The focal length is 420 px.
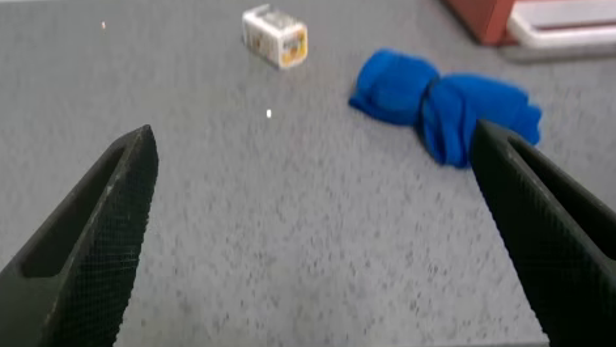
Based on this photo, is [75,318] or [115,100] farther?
[115,100]

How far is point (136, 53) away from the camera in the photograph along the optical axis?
20.16 inches

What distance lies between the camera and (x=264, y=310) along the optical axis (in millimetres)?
283

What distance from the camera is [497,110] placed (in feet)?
1.148

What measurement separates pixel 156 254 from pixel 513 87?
0.319 m

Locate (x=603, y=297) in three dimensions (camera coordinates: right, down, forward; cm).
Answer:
(5.0, 2.1, 7.5)

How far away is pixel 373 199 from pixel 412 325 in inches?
4.14

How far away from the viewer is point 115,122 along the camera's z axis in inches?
16.35

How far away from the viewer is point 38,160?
14.81 inches

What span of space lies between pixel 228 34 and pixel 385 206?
329 mm

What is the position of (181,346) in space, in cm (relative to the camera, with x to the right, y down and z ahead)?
(-8.0, 10.9, 26.6)

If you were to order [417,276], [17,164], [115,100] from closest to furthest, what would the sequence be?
[417,276] < [17,164] < [115,100]

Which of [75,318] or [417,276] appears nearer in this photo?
[75,318]

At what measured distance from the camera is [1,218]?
33.1 cm

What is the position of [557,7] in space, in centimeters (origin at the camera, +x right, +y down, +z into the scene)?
(27.7, -18.5, 47.7)

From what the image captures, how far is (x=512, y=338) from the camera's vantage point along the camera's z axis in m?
0.277

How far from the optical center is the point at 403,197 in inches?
13.94

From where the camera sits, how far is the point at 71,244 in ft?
0.253

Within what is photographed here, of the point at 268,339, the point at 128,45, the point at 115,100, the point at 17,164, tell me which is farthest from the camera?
the point at 128,45

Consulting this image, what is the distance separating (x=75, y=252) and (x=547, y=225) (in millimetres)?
92

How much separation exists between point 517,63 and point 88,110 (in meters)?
0.479

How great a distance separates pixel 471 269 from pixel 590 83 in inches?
11.49

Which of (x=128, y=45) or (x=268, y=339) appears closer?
(x=268, y=339)
